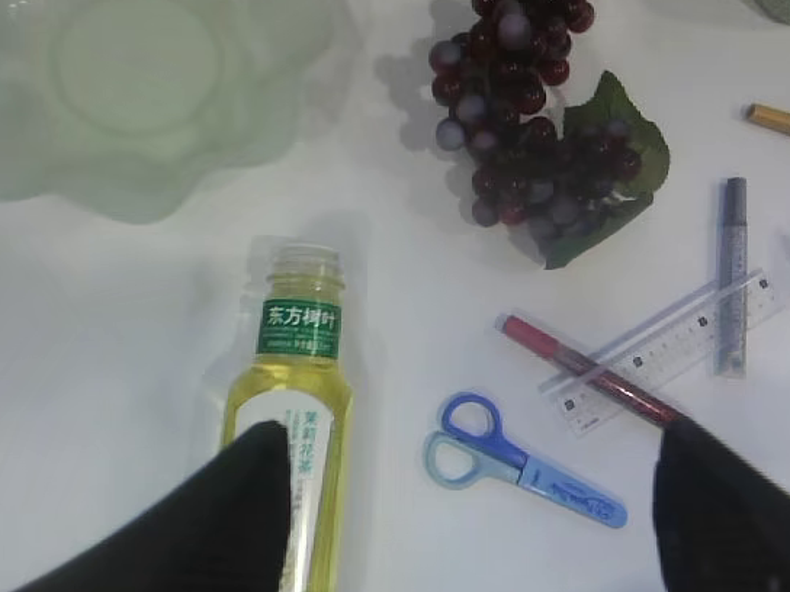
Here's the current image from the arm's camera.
[request] Robot, how far forward along the gripper's pointing direction is the ruler at (678, 337) from your fingertips?
1. 626 millimeters
2. 428 millimeters
3. 200 millimeters
4. 293 millimeters
[reply] 4
[request] Would a 400 millimeters advance of the TCP along its approach vector fall short of the bottle?
1. No
2. Yes
[reply] 1
[request] How far is the bottle laterally from where the fingertips are?
1. left 83 millimeters
2. right 83 millimeters
[reply] 1
[request] How far is the silver glitter glue pen displaced sideways from the gripper fingers?
1. right 167 millimeters
2. left 167 millimeters
[reply] 1
[request] Does the ruler at (678, 337) appear on the left or right relative to the tool tip?
1. left
2. right
[reply] 2
[request] Project the fingertip-to-silver glitter glue pen vector onto the approach axis: how long is it?
1. 332 millimeters
2. 1274 millimeters
3. 650 millimeters
4. 169 millimeters
[reply] 1
